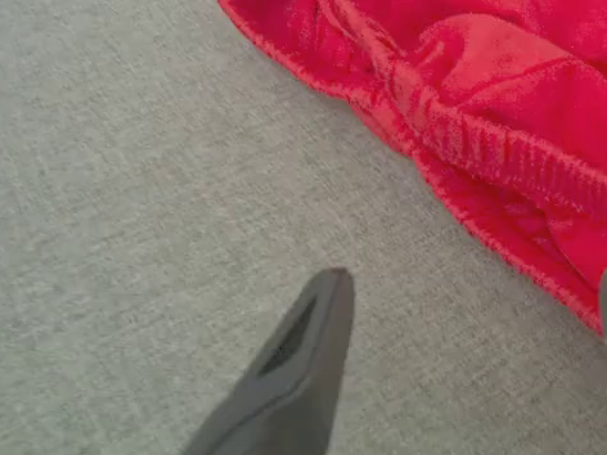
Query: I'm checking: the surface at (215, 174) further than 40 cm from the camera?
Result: no
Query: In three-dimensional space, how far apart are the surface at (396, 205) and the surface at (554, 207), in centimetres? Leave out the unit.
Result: 4.8
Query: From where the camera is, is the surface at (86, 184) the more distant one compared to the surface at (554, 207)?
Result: yes
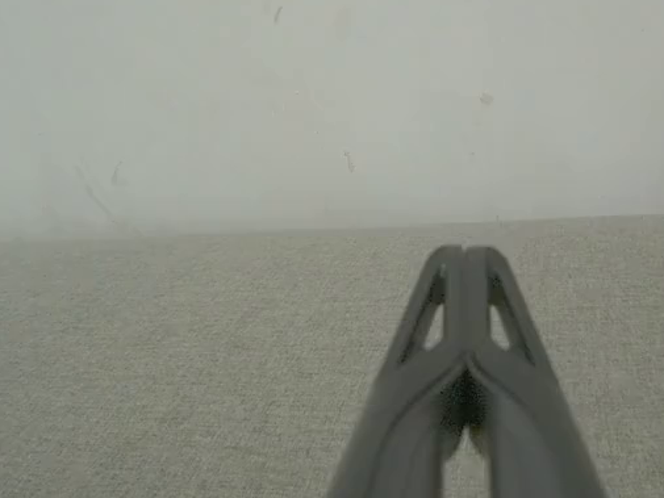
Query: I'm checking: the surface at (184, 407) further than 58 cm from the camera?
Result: no
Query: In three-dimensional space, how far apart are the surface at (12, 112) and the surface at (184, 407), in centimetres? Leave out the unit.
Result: 45.2
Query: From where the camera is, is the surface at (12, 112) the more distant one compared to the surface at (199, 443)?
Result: yes
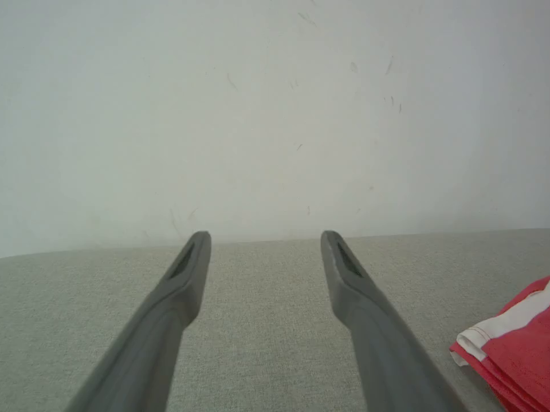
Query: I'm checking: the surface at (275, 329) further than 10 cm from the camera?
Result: yes
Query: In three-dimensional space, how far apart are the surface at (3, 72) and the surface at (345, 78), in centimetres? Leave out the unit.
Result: 53.1
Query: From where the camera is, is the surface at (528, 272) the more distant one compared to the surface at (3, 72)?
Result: no
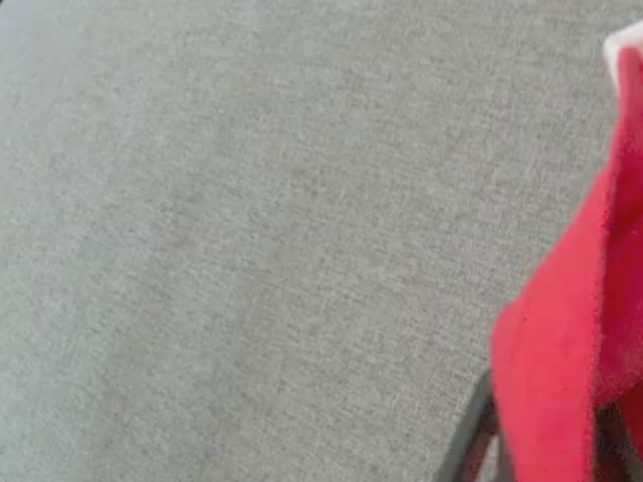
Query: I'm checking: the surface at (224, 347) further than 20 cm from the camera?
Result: yes
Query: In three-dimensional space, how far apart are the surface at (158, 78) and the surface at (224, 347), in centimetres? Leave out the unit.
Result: 14.6
